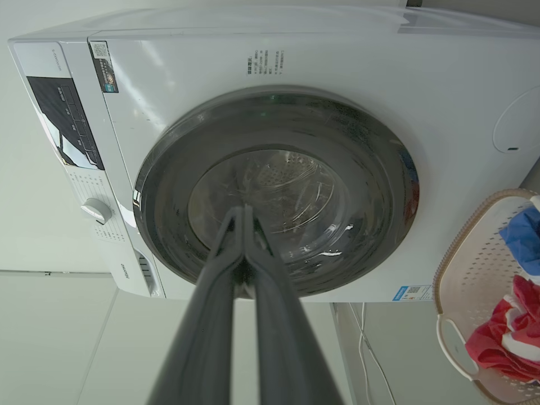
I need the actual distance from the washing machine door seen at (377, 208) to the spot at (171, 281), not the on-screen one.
Roughly 18.9in.
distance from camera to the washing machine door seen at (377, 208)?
Roughly 19.1in.
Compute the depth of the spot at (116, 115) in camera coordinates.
That's 15.2in.
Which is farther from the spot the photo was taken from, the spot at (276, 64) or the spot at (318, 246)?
The spot at (318, 246), by depth.
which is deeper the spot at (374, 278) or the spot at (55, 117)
The spot at (374, 278), by depth.
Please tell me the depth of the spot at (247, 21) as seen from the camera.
Estimated at 16.7in.
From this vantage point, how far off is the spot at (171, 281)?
Roughly 25.5in from the viewpoint.
